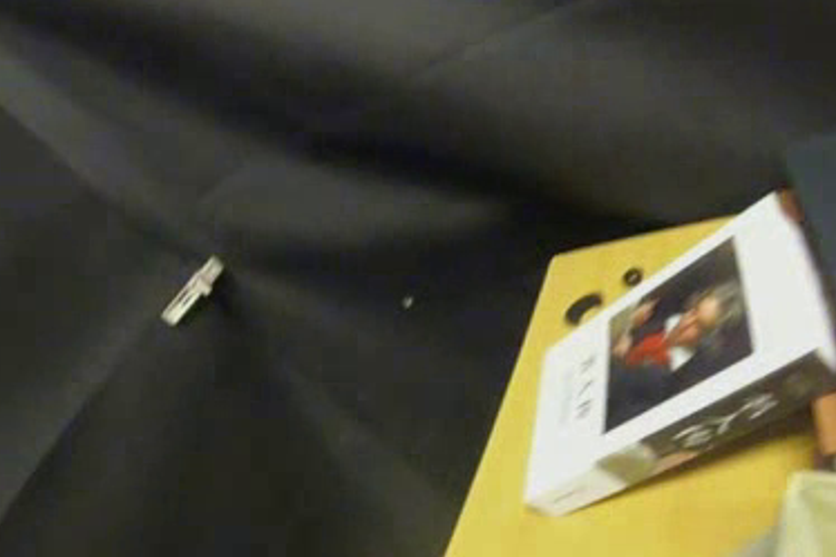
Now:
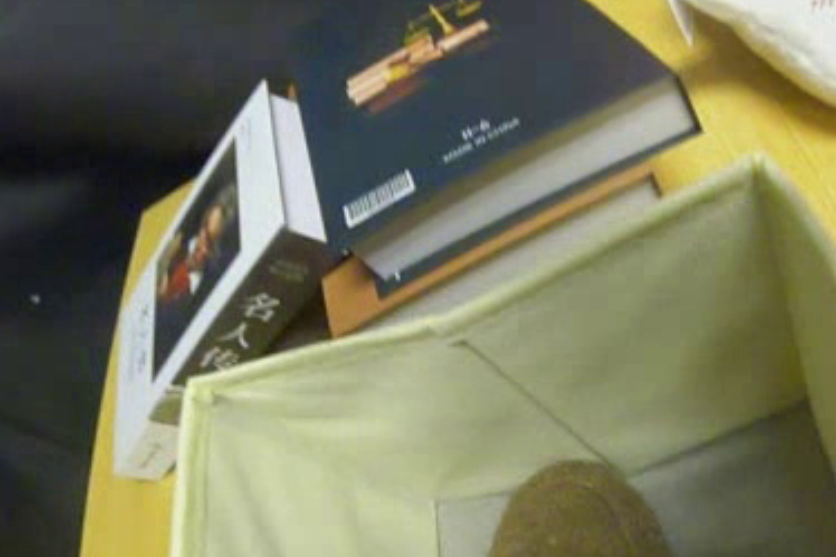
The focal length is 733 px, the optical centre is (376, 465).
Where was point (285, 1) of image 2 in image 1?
[750, 105]
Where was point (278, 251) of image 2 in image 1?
[799, 367]
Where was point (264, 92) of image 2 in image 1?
[771, 207]
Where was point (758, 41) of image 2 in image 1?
out of view
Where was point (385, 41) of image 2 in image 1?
out of view
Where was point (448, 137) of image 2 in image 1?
out of view
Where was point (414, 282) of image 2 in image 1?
out of view
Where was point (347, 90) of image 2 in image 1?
out of view
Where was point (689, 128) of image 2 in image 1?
out of view
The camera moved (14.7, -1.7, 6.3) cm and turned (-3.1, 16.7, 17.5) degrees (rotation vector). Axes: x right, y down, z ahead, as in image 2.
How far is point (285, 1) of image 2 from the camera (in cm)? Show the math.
Same point in image 1: (750, 105)
Lens distortion: too large to triangulate
Depth: about 55.8 cm
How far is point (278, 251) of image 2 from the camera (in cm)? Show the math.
Same point in image 1: (799, 367)
Lens distortion: too large to triangulate
Depth: about 36.4 cm
